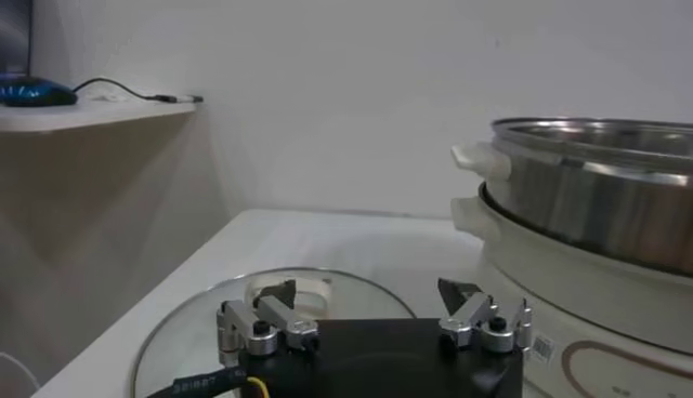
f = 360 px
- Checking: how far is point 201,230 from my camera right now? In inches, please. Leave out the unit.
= 31.5
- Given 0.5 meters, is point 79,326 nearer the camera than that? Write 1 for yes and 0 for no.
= 0
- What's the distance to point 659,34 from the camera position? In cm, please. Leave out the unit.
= 56.4
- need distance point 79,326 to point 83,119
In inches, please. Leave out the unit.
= 30.2
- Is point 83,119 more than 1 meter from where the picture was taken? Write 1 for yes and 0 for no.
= 0
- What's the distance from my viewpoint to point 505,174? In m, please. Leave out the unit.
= 0.307
